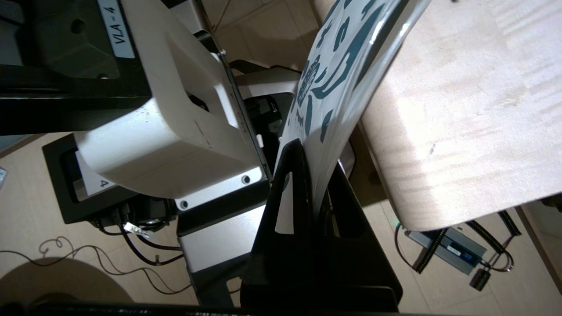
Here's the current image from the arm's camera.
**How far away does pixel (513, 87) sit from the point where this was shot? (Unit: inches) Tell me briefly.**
The camera is separated from pixel (513, 87) by 9.5 inches.

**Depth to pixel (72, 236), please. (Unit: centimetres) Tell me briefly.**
The depth of pixel (72, 236) is 119.8 centimetres.

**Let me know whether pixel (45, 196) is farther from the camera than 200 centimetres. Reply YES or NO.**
NO

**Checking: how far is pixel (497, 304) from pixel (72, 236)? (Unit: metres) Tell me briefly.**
distance from pixel (497, 304) to pixel (72, 236) is roughly 1.601 metres

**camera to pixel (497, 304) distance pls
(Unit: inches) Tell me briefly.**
Pixel (497, 304) sits 34.7 inches from the camera.

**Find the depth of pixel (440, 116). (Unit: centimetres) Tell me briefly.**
Pixel (440, 116) is at a depth of 25.1 centimetres.

